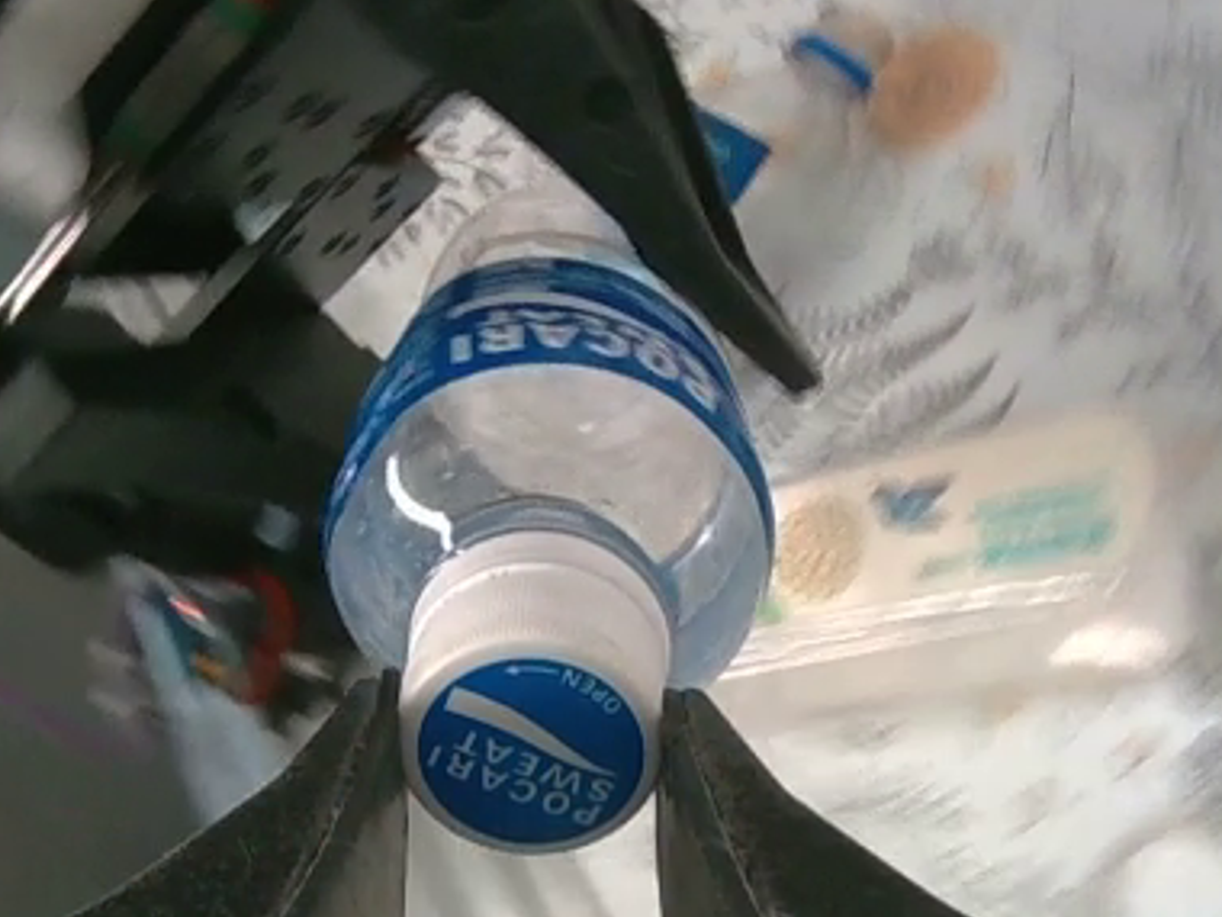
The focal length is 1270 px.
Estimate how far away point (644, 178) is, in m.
0.197
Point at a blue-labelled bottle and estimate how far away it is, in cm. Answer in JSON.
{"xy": [545, 439], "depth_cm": 16.2}
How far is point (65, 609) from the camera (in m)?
0.638
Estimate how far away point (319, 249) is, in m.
0.238
